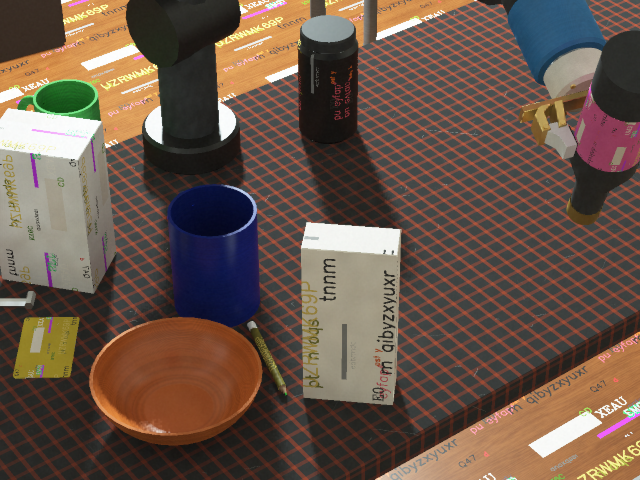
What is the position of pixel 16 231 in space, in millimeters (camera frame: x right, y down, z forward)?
(-298, -8, 1568)

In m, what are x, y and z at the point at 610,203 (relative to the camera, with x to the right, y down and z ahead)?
(0.311, -0.039, 1.708)

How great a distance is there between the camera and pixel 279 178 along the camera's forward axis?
1747mm

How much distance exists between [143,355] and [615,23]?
0.83m

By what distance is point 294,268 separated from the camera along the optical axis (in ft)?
5.33

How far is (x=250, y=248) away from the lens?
59.68 inches

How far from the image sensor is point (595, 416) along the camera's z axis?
247.1cm

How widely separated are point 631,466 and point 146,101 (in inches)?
50.52

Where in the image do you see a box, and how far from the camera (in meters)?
[350, 312], 1.404 meters

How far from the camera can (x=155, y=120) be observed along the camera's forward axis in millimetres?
1774

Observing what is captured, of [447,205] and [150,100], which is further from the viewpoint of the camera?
[150,100]

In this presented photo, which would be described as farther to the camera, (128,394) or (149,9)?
(149,9)

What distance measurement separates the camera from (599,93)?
1.26 meters

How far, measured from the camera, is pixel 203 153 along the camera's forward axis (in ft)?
5.69

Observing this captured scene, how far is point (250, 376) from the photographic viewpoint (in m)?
1.46

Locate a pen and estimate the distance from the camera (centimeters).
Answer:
(267, 357), 150.9 centimeters

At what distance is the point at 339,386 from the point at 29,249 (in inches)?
13.76

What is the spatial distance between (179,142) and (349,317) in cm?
41.6

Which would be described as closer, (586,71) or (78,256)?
(586,71)
